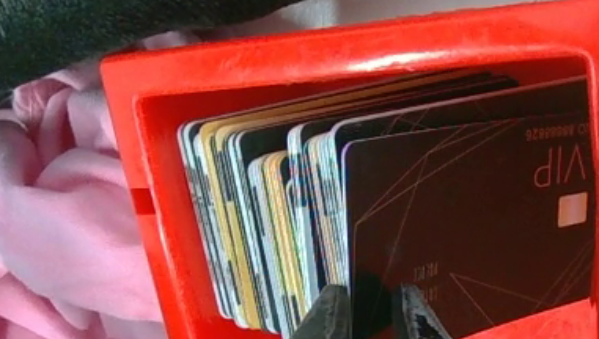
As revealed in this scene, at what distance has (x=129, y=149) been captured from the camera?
169mm

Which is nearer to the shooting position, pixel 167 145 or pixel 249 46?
pixel 249 46

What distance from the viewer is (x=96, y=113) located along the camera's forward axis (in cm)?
20.6

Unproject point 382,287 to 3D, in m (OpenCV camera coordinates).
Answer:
(0.018, 0.025, 0.144)

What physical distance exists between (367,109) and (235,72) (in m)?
0.030

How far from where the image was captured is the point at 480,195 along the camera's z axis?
0.484 ft

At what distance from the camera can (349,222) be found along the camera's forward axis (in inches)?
5.44

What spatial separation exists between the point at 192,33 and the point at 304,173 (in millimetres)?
70

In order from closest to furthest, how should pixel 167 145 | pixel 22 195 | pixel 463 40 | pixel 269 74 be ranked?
pixel 463 40
pixel 269 74
pixel 167 145
pixel 22 195

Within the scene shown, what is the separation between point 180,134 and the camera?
0.171 m

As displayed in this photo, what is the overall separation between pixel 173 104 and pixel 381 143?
0.189 ft

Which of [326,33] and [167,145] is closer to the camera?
[326,33]

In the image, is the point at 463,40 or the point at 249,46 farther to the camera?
the point at 249,46

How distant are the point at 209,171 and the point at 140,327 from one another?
0.091m

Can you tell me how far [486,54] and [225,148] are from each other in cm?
6.8

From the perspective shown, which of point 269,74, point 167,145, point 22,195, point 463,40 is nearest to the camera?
point 463,40

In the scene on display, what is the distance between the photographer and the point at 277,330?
6.73 inches

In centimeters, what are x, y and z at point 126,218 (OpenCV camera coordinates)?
(-4.7, 1.4, 19.2)

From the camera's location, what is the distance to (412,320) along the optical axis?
11.4 centimetres

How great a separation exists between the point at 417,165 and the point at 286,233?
0.036 m

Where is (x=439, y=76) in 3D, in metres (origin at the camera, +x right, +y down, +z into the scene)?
(0.034, -0.022, 0.163)

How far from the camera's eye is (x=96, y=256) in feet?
0.636

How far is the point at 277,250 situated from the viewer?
0.163m
